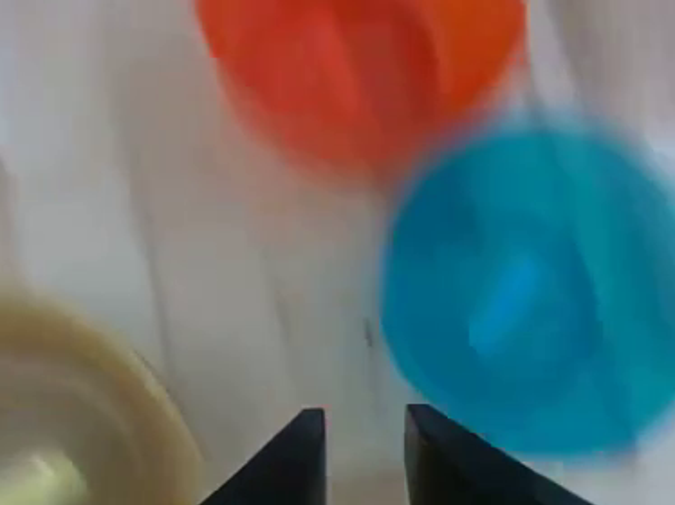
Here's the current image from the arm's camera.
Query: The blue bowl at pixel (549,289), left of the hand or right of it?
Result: right
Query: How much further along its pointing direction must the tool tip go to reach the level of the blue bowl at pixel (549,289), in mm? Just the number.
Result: 140
